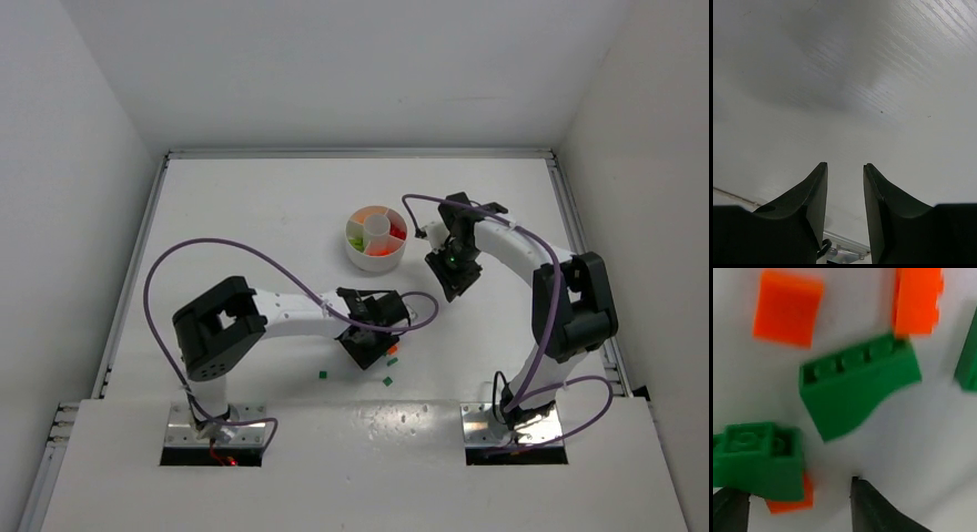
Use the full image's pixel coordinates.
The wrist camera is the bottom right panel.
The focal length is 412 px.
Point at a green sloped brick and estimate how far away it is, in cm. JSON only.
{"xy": [752, 461], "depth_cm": 12.4}
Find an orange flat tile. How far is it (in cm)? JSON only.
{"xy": [788, 307], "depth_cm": 10.5}
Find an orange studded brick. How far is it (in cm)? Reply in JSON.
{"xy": [919, 284], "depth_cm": 10.0}
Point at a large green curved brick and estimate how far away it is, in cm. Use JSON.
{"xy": [857, 384], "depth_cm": 10.8}
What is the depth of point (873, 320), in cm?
11.2
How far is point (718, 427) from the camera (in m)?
0.134
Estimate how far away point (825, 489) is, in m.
0.151
